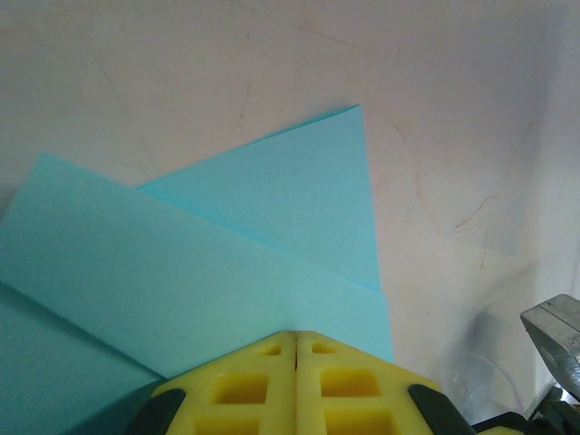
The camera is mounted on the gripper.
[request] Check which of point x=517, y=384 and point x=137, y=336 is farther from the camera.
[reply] point x=517, y=384
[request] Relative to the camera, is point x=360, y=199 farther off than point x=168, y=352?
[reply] Yes
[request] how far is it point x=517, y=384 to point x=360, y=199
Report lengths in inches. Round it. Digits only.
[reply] 11
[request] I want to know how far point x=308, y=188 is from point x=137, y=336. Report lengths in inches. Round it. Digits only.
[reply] 2
